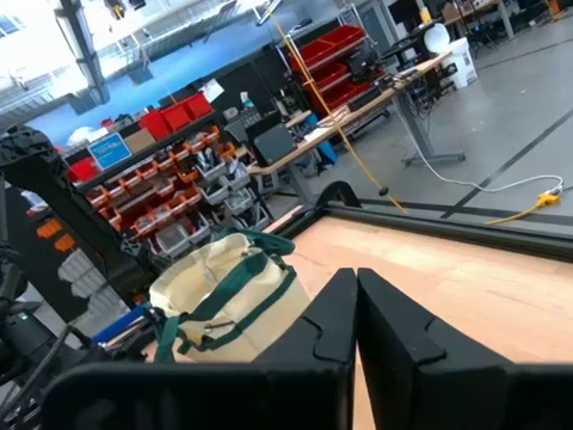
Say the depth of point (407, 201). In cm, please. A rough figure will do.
286
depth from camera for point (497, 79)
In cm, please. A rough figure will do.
451
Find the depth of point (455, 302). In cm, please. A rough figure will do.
39
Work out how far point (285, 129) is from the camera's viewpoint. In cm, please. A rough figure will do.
246
